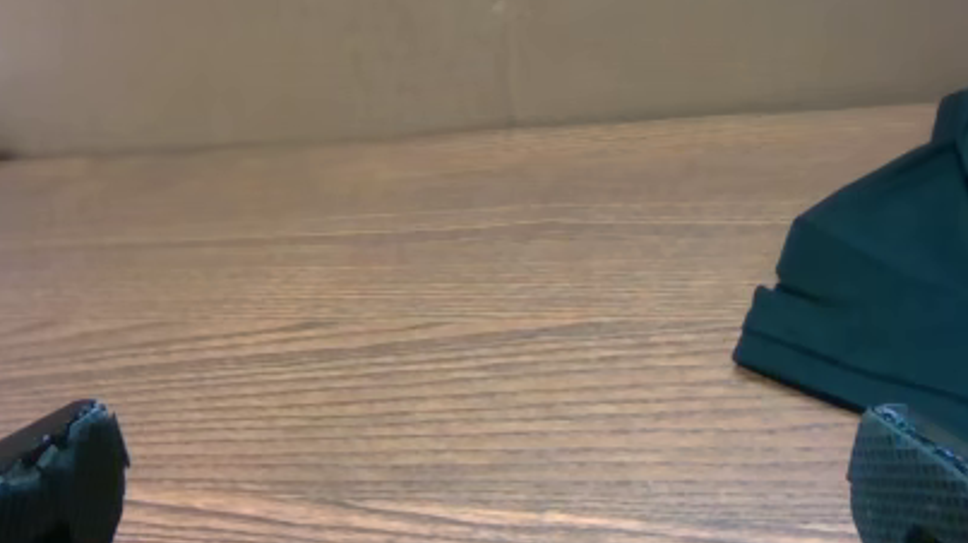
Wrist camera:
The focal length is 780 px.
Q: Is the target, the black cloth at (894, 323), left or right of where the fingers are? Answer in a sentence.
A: The side of the gripper that the black cloth at (894, 323) is on is the right.
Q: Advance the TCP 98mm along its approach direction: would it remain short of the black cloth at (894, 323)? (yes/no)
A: Yes.
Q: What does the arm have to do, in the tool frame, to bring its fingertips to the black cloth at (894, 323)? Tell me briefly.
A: The gripper should go 188mm right, 146mm down and 224mm forward.
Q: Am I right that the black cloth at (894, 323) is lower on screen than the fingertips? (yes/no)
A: No.
